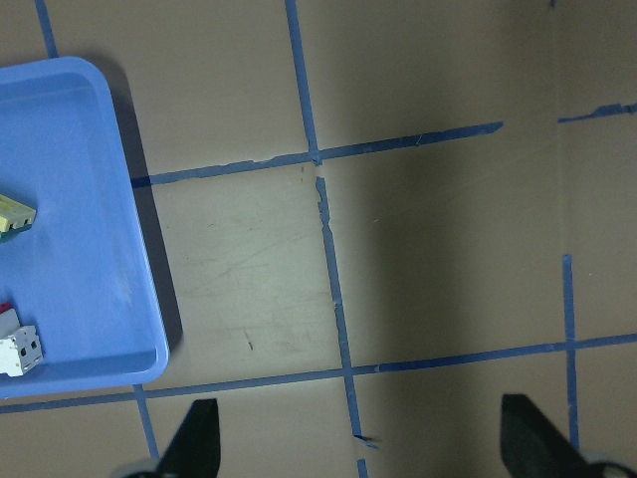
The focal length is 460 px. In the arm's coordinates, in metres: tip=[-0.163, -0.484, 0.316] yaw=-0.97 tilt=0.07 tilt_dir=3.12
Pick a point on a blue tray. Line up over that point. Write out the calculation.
Blue tray: at (76, 279)
Where the gripper would land: (348, 242)
Offset right in the image ≈ -0.295 m
Offset up in the image ≈ -0.036 m
Image right, in the arm's axes = (cos(yaw), sin(yaw)) = (cos(-0.97), sin(-0.97)) = (0.565, -0.825)
Image up, in the arm's axes = (-sin(yaw), cos(yaw)) = (0.825, 0.565)
Move = offset right × image right + offset up × image up = -0.295 × (0.565, -0.825) + (-0.036) × (0.825, 0.565) = (-0.196, 0.223) m
New position = tip + move = (-0.163, -0.484) + (-0.196, 0.223) = (-0.359, -0.261) m
Distance to move = √((-0.196)² + 0.223²) = 0.297 m
Lined up before moving (within 0.02 m)? 0.297 ≥ 0.02, so no
